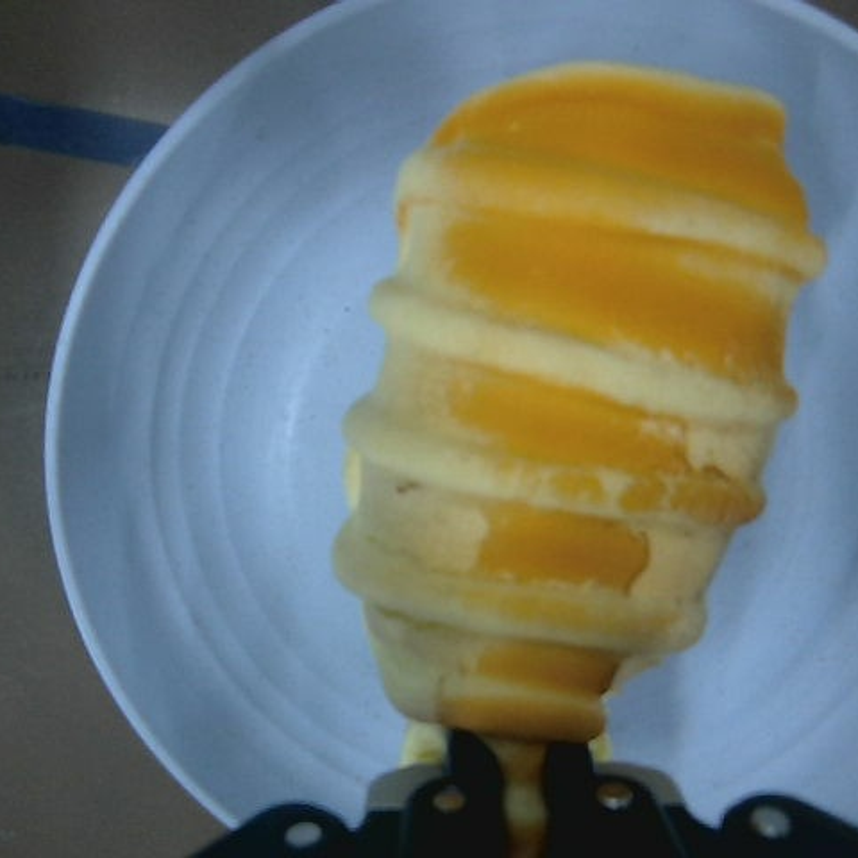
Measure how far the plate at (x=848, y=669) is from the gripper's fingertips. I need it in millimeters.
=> 84 millimeters
